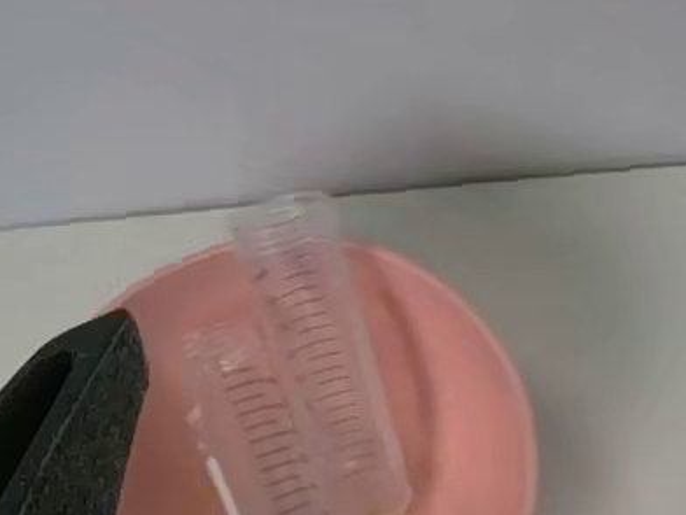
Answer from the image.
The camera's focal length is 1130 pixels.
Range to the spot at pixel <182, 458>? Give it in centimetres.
Approximately 38.2 centimetres.
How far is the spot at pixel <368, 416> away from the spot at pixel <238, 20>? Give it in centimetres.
Around 13.3 centimetres.
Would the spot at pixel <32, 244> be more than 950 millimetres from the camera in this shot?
No
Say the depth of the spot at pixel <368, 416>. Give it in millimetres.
The depth is 382 millimetres.
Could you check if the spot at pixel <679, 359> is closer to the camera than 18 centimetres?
No
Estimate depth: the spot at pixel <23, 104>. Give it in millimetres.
Close to 400 millimetres.
